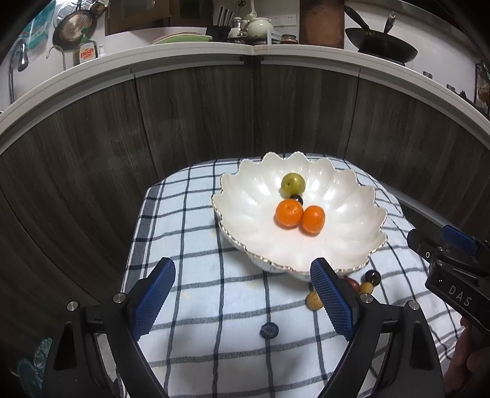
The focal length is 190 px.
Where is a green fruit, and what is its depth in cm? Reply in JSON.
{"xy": [293, 184], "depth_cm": 33.9}
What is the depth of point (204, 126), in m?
0.54
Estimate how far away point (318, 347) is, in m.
0.17
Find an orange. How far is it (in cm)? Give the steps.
Location: (288, 210)
Opposite edges: (289, 198), (289, 227)
Apparent span = 227 - 198 = 29 px
True span ≈ 4.6 cm
Depth = focal length · true span / apparent span = 190 · 4.6 / 29 = 30.1 cm
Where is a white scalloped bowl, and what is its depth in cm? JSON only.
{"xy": [245, 203], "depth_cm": 34.4}
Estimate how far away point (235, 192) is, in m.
0.34
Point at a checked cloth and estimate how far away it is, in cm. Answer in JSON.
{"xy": [203, 347], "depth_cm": 17.4}
